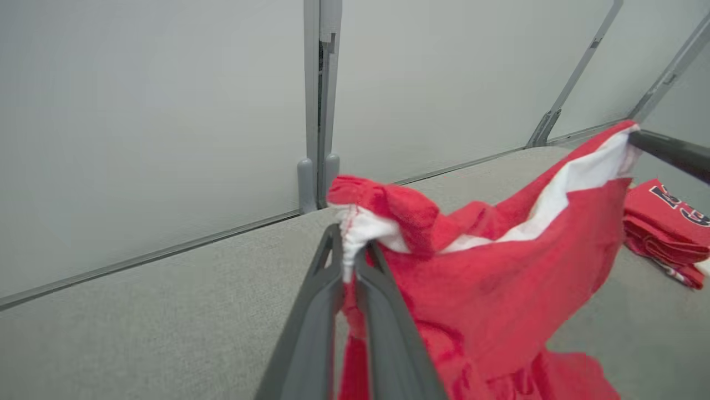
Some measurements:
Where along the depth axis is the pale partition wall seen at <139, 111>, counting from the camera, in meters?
approx. 0.433 meters

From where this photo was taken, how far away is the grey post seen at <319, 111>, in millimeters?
approx. 610 millimeters

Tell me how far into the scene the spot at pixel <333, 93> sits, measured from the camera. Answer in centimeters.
approx. 58.0 centimeters

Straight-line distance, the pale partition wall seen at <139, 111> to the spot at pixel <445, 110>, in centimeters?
approx. 71.9 centimeters

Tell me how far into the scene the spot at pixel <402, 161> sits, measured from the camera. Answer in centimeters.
approx. 84.7 centimeters

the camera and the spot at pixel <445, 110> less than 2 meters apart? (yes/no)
yes

